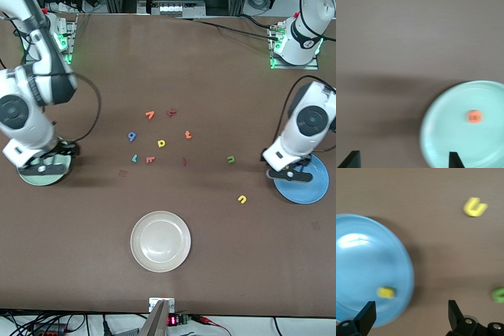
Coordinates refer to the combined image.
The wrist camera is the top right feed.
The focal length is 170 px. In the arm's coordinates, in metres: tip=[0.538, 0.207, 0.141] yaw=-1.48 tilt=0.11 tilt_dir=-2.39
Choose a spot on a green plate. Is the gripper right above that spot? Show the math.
Green plate: at (493, 135)
Spot straight below the gripper: (405, 114)
Error right in the picture ≈ 0.169 m
Error up in the picture ≈ -0.048 m
Picture right, in the arm's axes = (cos(yaw), sin(yaw)) = (cos(-1.48), sin(-1.48)) = (0.091, -0.996)
Picture up, in the arm's axes = (-sin(yaw), cos(yaw)) = (0.996, 0.091)
Move = error right × picture right + error up × picture up = 0.169 × (0.091, -0.996) + (-0.048) × (0.996, 0.091) = (-0.032, -0.173) m
Goal = tip + move = (0.538, 0.207) + (-0.032, -0.173) = (0.506, 0.034) m
Distance to move = √((-0.032)² + (-0.173)²) = 0.176 m
Lined up (within 0.02 m)? 0.176 ≥ 0.02, so no
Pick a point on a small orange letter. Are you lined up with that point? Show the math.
Small orange letter: at (473, 117)
Spot straight below the gripper: (405, 114)
Error right in the picture ≈ 0.125 m
Error up in the picture ≈ -0.007 m
Picture right, in the arm's axes = (cos(yaw), sin(yaw)) = (cos(-1.48), sin(-1.48)) = (0.091, -0.996)
Picture up, in the arm's axes = (-sin(yaw), cos(yaw)) = (0.996, 0.091)
Move = error right × picture right + error up × picture up = 0.125 × (0.091, -0.996) + (-0.007) × (0.996, 0.091) = (0.004, -0.125) m
Goal = tip + move = (0.538, 0.207) + (0.004, -0.125) = (0.542, 0.082) m
Distance to move = √(0.004² + (-0.125)²) = 0.125 m
Lined up (within 0.02 m)? 0.125 ≥ 0.02, so no
